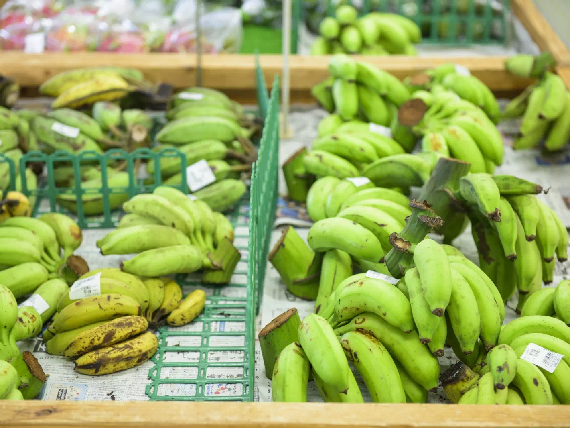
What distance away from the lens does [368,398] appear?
1.48 m

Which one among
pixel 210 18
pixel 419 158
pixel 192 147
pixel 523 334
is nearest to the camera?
pixel 523 334

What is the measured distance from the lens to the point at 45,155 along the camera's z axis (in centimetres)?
210

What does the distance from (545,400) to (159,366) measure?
0.87m

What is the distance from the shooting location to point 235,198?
2.19 meters

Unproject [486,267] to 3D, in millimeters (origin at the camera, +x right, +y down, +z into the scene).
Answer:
(552, 146, 1793)

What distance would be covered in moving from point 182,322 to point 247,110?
1360 millimetres

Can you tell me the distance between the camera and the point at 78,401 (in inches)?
46.9

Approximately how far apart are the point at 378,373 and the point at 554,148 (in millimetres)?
1547

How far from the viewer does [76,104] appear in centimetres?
247

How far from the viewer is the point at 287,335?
145 cm

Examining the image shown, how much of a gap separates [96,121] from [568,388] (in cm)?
181

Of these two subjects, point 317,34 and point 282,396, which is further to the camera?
point 317,34

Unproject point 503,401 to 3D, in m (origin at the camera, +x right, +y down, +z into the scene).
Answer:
(0.42, 0.36, 1.25)

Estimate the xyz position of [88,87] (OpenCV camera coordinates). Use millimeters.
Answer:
(-749, -481, 2470)

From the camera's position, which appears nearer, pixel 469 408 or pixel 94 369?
pixel 469 408

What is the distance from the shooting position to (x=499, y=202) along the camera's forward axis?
163 cm

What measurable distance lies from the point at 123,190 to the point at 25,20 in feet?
5.09

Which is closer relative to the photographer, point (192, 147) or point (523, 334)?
point (523, 334)

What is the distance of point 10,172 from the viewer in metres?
2.11

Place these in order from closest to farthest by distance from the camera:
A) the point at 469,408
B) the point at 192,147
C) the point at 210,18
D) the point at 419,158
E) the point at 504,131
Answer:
1. the point at 469,408
2. the point at 419,158
3. the point at 192,147
4. the point at 504,131
5. the point at 210,18

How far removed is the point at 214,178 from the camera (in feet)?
7.27

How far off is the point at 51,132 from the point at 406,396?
5.09 feet
